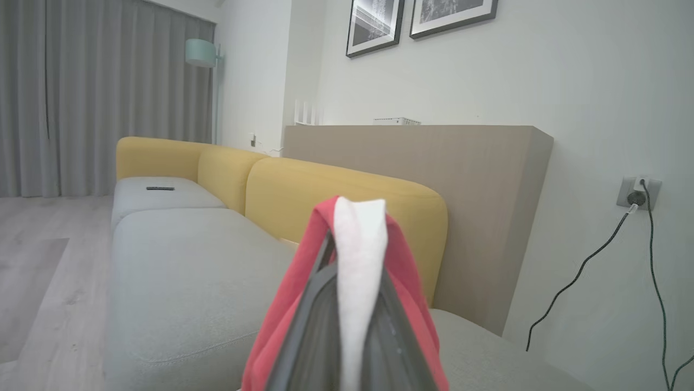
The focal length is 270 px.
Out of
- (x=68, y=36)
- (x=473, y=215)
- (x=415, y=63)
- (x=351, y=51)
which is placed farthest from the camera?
(x=68, y=36)

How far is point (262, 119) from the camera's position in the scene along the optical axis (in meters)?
2.086

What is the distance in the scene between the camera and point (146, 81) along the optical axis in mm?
2782

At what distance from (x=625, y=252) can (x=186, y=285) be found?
1.277m

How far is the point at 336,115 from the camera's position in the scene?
183.6 centimetres

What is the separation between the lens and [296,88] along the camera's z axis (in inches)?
72.86

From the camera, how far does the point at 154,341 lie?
502mm

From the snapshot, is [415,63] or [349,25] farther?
[349,25]

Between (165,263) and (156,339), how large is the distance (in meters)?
0.322

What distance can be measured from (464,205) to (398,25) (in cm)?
110.3

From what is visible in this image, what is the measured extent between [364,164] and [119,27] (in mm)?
3142

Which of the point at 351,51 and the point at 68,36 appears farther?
the point at 68,36

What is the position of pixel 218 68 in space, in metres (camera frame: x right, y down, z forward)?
(-1.470, -1.603, 2.996)

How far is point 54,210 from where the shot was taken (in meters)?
2.092

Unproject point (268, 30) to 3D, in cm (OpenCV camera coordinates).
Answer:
(-59.9, -135.2, 198.4)

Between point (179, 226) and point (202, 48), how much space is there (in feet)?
7.741

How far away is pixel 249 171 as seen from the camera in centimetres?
158.5

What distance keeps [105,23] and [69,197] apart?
1757 millimetres

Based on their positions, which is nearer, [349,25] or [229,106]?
[349,25]

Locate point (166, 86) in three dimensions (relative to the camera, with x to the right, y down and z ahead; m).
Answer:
(-2.028, -1.363, 2.915)

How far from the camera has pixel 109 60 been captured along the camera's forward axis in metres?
2.541

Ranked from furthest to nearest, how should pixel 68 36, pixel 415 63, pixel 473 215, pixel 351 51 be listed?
pixel 68 36 → pixel 351 51 → pixel 415 63 → pixel 473 215

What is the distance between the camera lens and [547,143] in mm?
869
